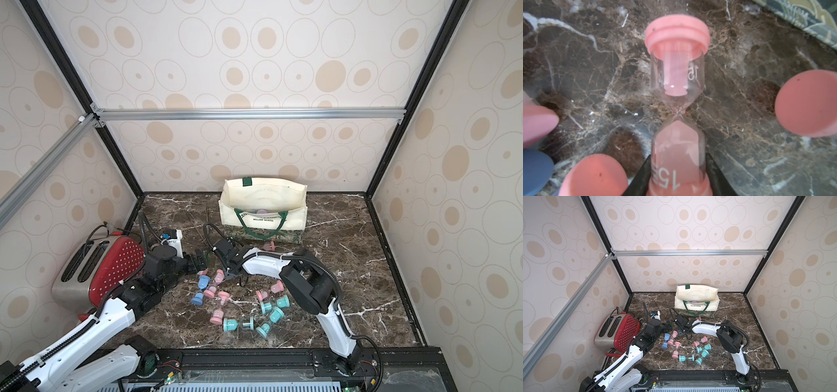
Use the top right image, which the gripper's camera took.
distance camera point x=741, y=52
approx. 9.9 centimeters
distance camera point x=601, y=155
approx. 8.8 centimeters
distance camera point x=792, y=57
approx. 9.9 centimeters
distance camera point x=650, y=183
approx. 6.6 centimeters
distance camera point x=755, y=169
approx. 9.8 centimeters
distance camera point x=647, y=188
approx. 6.8 centimeters
